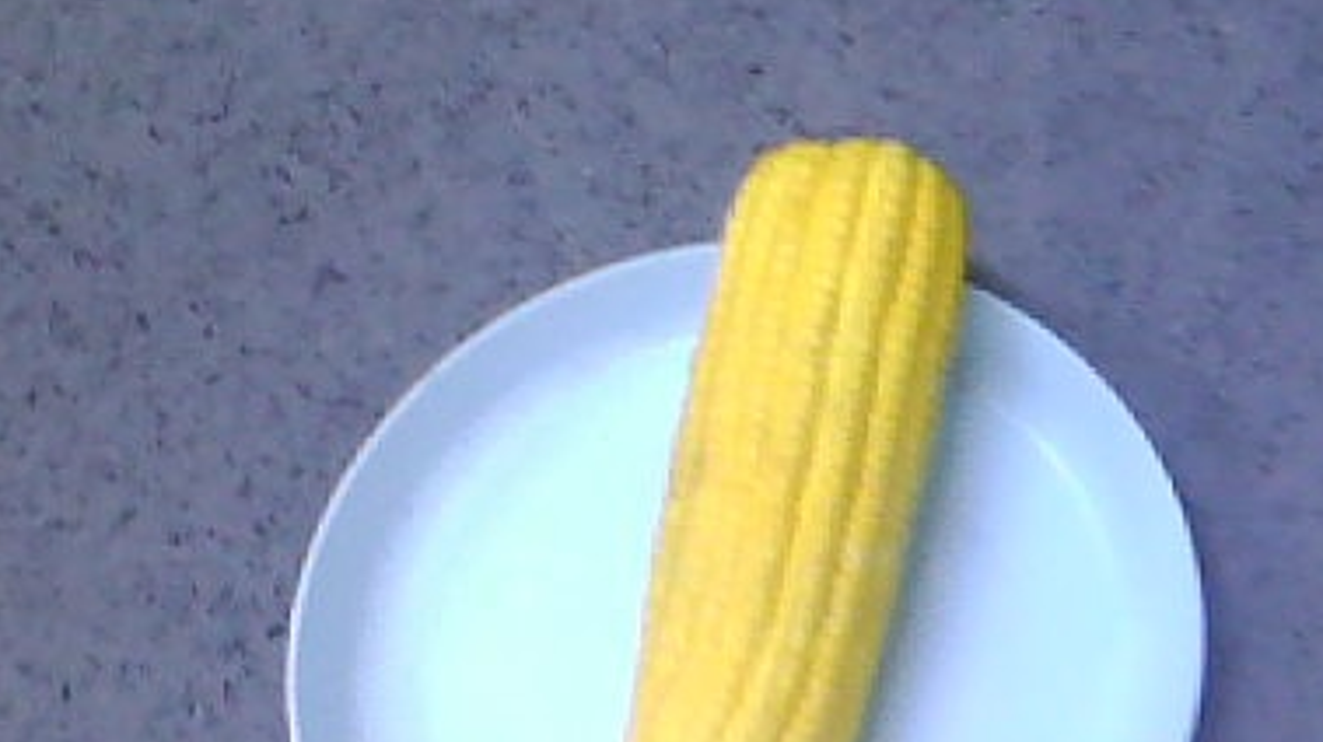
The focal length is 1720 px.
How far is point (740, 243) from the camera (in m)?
0.335
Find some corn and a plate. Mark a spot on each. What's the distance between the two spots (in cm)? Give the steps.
Corn: pixel (831, 330), depth ≈ 32.5 cm
Plate: pixel (463, 624), depth ≈ 36.1 cm
Gap across the image ≈ 9.6 cm
Depth gap = 36.1 − 32.5 = 3.6 cm
Total distance = √(gap across the image² + depth gap²) = √(9.6² + 3.6²) = 10.3 cm
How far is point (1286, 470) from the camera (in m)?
0.374
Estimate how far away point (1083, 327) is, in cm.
39.0
